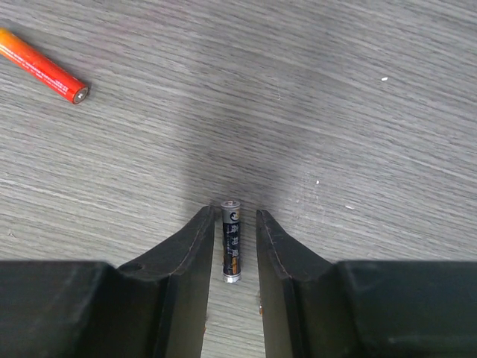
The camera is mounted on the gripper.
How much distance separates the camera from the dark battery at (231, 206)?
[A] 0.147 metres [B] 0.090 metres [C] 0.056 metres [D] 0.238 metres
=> A
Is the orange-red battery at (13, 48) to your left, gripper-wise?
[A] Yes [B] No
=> A
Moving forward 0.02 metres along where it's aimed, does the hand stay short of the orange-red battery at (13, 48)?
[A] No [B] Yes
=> B
